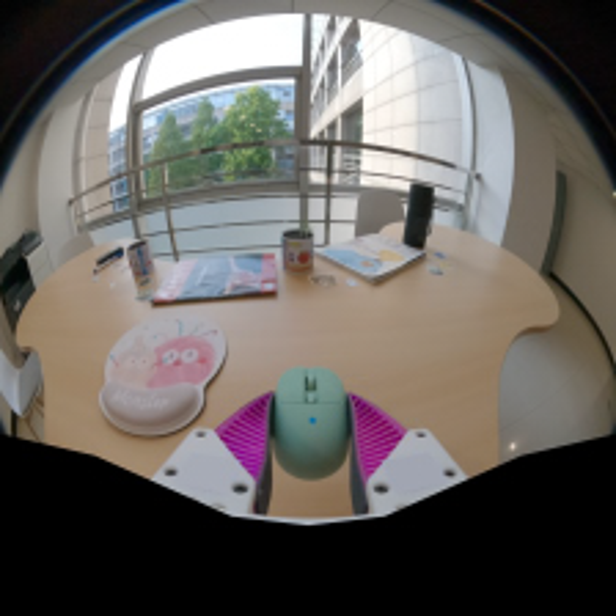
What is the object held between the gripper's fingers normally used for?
Controlling a computer's cursor
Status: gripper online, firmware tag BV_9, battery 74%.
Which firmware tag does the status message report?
BV_9
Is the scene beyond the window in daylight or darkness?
In daylight
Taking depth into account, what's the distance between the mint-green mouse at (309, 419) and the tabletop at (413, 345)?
297 millimetres
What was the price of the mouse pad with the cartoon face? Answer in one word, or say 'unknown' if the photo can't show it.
Unknown
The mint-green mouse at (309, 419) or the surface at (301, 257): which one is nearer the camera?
the mint-green mouse at (309, 419)
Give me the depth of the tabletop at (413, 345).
361 millimetres
